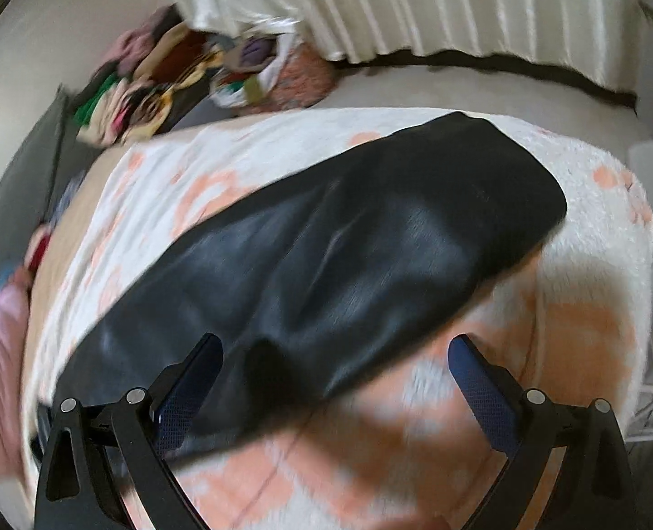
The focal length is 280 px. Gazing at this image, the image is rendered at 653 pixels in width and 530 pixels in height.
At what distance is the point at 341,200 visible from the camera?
116 millimetres

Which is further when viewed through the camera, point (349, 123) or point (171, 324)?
point (349, 123)

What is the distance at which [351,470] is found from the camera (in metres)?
0.10

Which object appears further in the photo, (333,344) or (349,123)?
(349,123)

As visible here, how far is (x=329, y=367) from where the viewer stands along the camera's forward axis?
0.360 feet

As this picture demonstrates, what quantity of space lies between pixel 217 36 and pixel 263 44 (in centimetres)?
45.6

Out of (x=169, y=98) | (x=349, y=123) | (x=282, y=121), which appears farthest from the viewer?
(x=169, y=98)

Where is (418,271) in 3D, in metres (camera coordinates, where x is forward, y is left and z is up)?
(0.103, -0.035, -0.003)

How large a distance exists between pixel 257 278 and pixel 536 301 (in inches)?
5.09

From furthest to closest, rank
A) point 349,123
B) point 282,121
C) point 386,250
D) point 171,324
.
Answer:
point 282,121 → point 349,123 → point 171,324 → point 386,250

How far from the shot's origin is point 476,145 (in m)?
0.11

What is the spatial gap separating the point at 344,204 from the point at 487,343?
87mm

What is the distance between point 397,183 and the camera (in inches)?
4.42

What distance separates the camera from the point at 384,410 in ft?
0.35

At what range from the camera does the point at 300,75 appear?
104.2 cm

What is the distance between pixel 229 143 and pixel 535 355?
310 mm

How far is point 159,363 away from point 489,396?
0.518ft

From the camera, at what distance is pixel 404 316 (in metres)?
0.10

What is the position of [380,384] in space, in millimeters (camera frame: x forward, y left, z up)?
(113, -24, -53)

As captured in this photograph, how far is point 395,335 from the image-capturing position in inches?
4.06

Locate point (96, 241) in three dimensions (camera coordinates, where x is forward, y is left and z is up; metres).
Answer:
(0.354, 0.394, 0.037)

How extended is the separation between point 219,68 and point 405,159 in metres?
1.65

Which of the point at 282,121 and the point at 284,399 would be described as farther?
the point at 282,121
